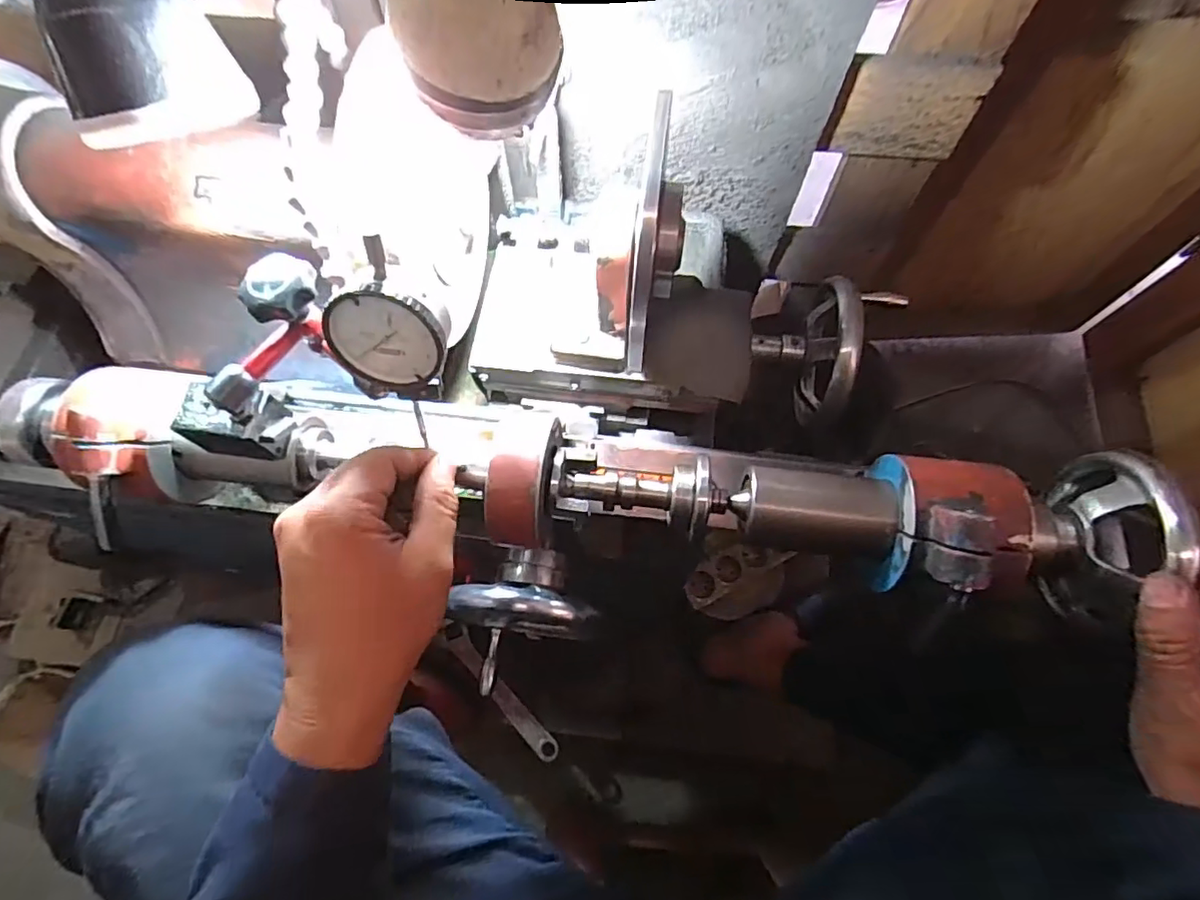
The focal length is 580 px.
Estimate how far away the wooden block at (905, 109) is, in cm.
58.5
